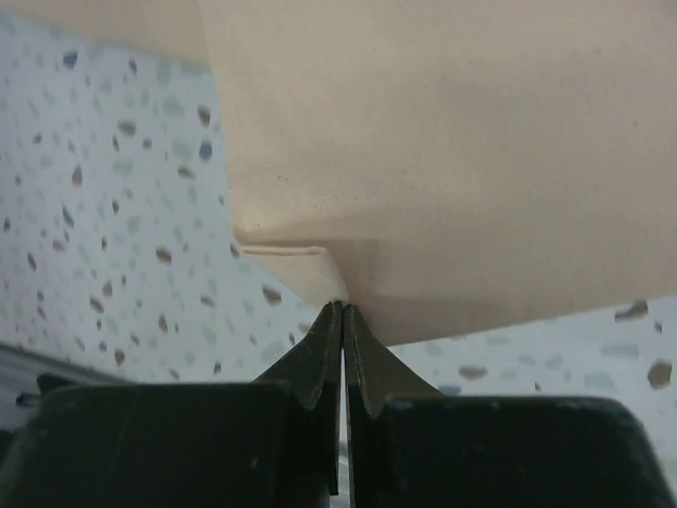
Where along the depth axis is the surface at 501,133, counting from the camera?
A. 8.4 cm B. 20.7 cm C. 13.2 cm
B. 20.7 cm
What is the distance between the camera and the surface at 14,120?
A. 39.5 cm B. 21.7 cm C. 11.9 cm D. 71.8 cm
A. 39.5 cm
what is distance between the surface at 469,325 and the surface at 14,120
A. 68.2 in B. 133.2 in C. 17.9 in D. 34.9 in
C. 17.9 in
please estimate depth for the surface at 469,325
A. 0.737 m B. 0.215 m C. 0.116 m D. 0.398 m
B. 0.215 m
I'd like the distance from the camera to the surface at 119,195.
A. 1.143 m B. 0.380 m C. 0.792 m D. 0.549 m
B. 0.380 m
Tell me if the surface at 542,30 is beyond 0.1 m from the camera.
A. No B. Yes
B. Yes
